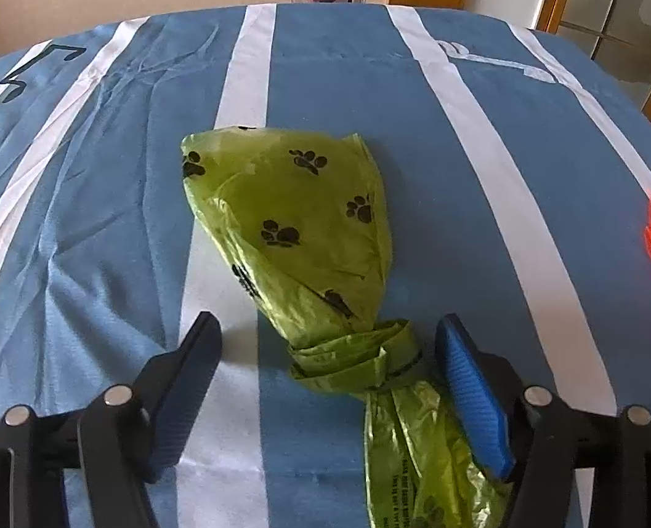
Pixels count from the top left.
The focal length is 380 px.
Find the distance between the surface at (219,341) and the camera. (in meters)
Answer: Approximately 0.120 meters
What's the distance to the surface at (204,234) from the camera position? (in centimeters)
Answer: Approximately 15.0 centimeters
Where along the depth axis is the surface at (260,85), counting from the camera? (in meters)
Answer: Approximately 0.212 meters
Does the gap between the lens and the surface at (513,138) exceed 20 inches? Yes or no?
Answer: No
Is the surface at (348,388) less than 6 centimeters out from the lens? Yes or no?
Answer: No
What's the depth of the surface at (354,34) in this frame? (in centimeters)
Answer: Approximately 25.9 centimeters
